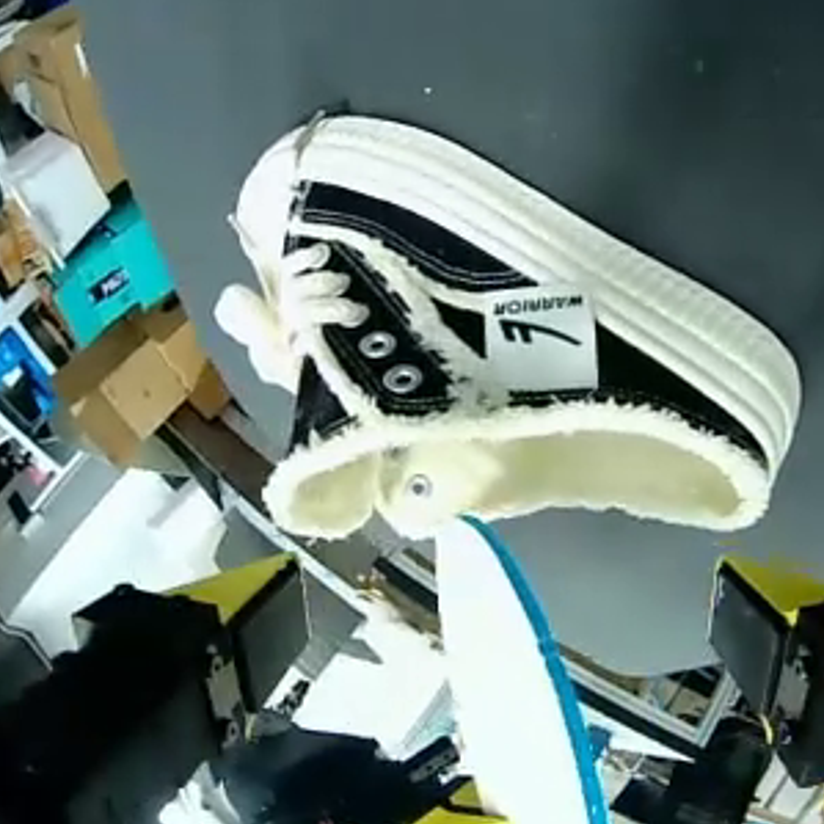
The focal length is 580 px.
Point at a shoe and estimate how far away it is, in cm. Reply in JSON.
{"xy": [502, 345], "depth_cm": 17.7}
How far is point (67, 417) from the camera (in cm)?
159.5
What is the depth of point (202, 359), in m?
1.86
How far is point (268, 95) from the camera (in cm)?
25.7
